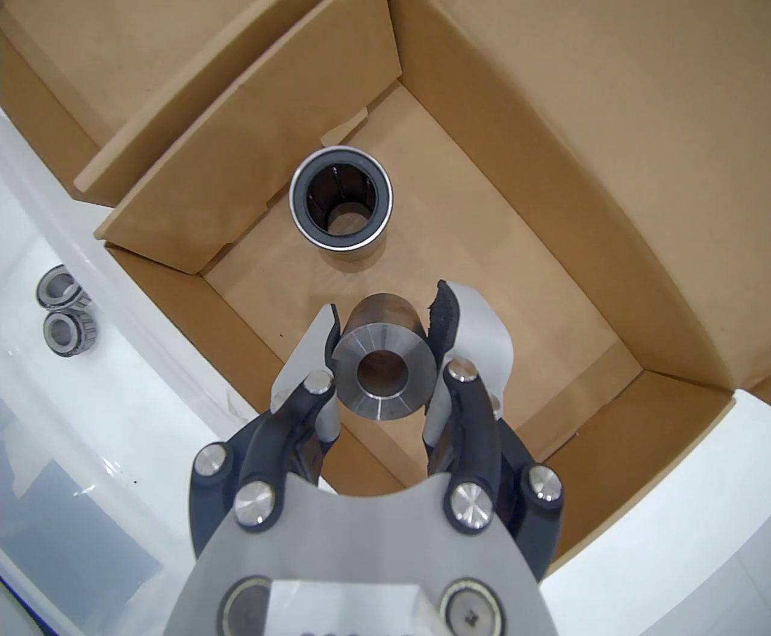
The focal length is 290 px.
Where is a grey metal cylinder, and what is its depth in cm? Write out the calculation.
Position in the image: (383, 358)
Edges: (335, 363), (430, 350)
Span in the image = √((430 - 335)² + (363 - 350)²) = 96 px
Real span ≈ 3.5 cm
Depth = focal length × real span / span in the image = 290 × 3.5 / 96 = 10.6 cm
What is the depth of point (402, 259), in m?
0.206
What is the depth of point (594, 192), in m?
0.135
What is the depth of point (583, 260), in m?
0.177
